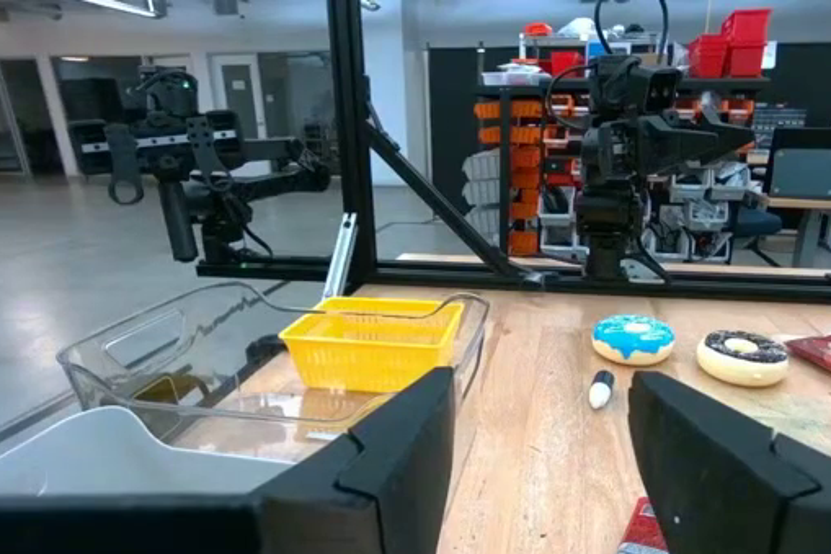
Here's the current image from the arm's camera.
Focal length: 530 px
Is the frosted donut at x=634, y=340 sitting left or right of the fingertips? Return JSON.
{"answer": "right"}

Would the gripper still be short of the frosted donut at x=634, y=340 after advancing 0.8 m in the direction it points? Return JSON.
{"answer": false}

